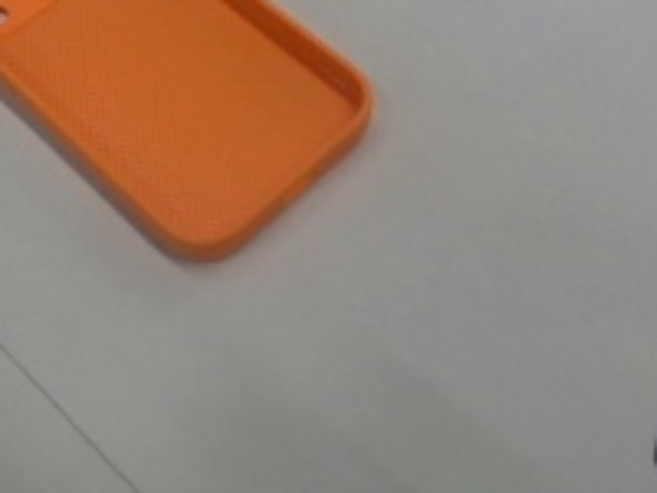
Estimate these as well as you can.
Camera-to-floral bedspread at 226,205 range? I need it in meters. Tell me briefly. I don't see a floral bedspread.
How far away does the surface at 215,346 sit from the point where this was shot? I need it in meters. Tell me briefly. Close to 0.185 metres.
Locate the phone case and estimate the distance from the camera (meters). 139,64, 0.221 metres
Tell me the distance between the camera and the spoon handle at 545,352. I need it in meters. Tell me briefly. There isn't a spoon handle in this view.
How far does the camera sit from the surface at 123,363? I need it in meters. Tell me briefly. Around 0.182 metres.
